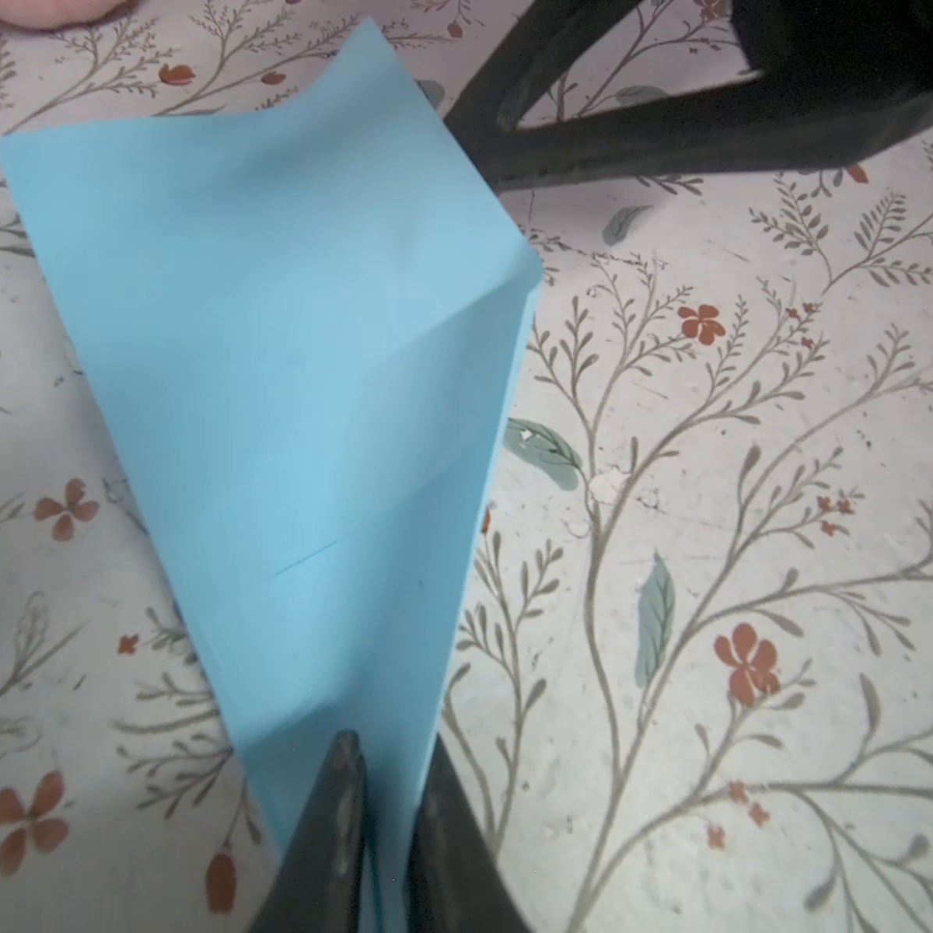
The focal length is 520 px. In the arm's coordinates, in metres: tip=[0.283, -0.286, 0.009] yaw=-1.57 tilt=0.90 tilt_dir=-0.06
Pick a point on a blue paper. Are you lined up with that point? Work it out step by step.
Blue paper: pixel (293, 267)
Where the gripper would land, going straight down: (387, 764)
Error right in the picture ≈ -0.023 m
Error up in the picture ≈ 0.100 m
Picture right, in the arm's axes = (cos(yaw), sin(yaw)) = (cos(-1.57), sin(-1.57)) = (0.001, -1.000)
Picture up, in the arm's axes = (-sin(yaw), cos(yaw)) = (1.000, 0.001)
Move = error right × picture right + error up × picture up = -0.023 × (0.001, -1.000) + 0.100 × (1.000, 0.001) = (0.100, 0.023) m
Goal = tip + move = (0.283, -0.286) + (0.100, 0.023) = (0.383, -0.263) m
Distance to move = √(0.100² + 0.023²) = 0.103 m
Lined up (within 0.02 m)? 0.103 ≥ 0.02, so no
